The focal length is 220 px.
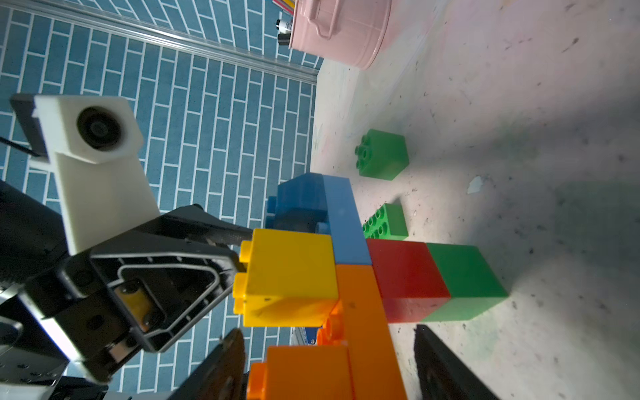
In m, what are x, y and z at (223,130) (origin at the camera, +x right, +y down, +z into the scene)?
(-0.319, -0.229, 0.722)

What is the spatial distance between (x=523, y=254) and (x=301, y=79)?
82.4cm

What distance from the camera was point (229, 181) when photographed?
71.8 cm

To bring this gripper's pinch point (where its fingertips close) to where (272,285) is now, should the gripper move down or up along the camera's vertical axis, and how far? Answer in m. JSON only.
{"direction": "up", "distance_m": 0.022}

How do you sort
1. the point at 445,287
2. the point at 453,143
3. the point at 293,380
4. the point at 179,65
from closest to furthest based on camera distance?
the point at 293,380 → the point at 445,287 → the point at 453,143 → the point at 179,65

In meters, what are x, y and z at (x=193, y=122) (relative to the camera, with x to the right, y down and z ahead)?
(-0.403, -0.244, 0.698)

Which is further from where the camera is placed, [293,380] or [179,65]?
[179,65]

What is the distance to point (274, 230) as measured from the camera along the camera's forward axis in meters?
0.11

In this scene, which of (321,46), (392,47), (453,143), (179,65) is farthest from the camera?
(179,65)

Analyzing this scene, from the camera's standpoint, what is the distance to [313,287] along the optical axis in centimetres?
9.2

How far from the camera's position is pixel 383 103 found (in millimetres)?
280

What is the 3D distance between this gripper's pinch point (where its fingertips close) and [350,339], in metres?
0.02

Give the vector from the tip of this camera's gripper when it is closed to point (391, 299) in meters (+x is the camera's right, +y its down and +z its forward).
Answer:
(0.030, -0.012, 0.006)

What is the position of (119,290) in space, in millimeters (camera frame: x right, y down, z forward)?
(-109, 41, 119)

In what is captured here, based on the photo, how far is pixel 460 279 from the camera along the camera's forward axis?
0.396 feet

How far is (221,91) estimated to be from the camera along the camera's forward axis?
72.5 centimetres

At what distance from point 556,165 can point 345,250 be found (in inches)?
4.22

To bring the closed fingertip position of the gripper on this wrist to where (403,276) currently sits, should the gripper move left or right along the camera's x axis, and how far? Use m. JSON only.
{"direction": "right", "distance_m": 0.039}

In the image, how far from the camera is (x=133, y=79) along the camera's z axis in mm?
659

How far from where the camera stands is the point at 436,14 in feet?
0.66

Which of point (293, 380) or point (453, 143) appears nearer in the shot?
point (293, 380)

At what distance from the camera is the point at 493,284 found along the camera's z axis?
0.12 metres

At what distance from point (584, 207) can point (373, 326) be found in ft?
0.34

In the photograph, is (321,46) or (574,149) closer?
(574,149)

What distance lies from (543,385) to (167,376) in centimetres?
86.9

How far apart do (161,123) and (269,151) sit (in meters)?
0.32

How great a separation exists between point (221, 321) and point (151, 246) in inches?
27.64
